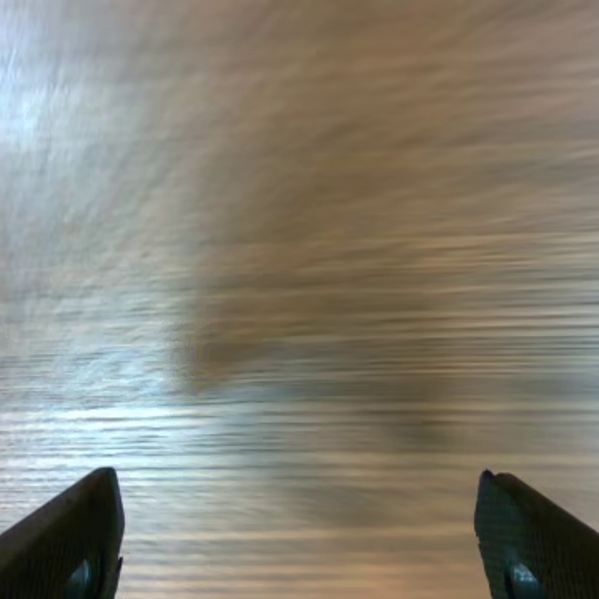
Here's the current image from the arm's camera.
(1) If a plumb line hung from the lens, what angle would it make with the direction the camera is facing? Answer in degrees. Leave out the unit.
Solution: 25
